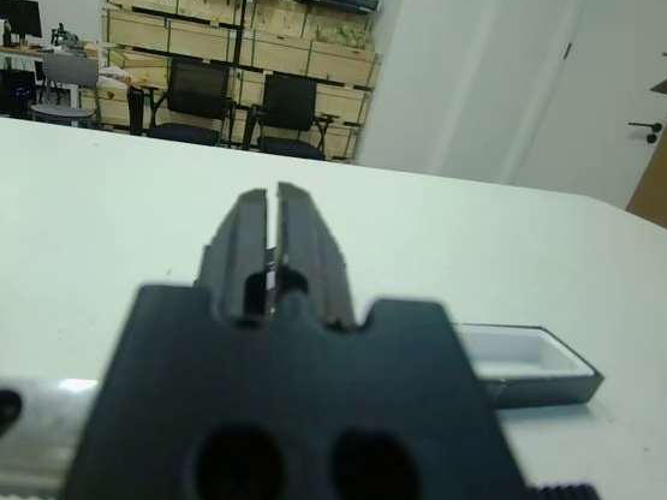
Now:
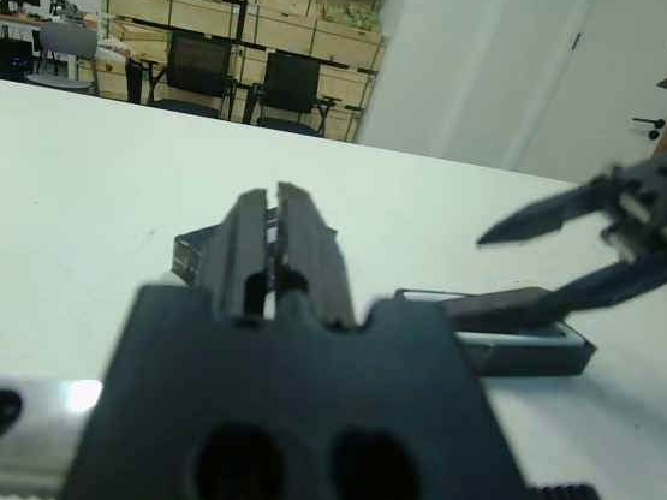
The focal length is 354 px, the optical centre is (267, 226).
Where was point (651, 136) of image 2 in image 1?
[649, 140]
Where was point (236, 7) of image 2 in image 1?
[232, 32]
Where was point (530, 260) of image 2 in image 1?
[534, 279]
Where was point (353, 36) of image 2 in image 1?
[348, 55]
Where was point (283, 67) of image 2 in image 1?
[280, 88]
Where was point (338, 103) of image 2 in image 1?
[336, 120]
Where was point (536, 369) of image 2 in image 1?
[544, 399]
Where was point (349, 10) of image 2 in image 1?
[342, 30]
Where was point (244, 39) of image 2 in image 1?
[241, 62]
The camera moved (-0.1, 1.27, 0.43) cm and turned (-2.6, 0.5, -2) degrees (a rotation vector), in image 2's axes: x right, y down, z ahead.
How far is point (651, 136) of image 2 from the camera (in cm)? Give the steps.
In image 1: (649, 140)
Lens distortion: too large to triangulate
Depth ≈ 180.1 cm
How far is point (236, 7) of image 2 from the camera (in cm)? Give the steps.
In image 1: (232, 32)
Lens distortion: small
Corrected for the turn = (232, 32) rotated by (2.6, -0.5, 2) degrees = (235, 9)
Shift in y = 9 - 7 = 2 px, too small to triangulate
Depth ≈ 299.3 cm
